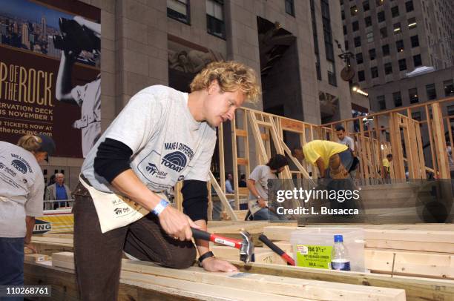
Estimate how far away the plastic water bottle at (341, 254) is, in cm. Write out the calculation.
Edge pixels: (340, 234), (340, 270)
True span ≈ 28.3 cm
Span in pixels = 270 − 234 = 36 px
Focal length ≈ 350 px
Depth = focal length × true span / span in pixels = 350 × 28.3 / 36 = 275.1 cm
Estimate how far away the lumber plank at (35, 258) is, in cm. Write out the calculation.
Edge pixels: (24, 258), (49, 258)
True span ≈ 28.2 cm
Span in pixels = 49 − 24 = 25 px
Depth = focal length × true span / span in pixels = 350 × 28.2 / 25 = 394.8 cm
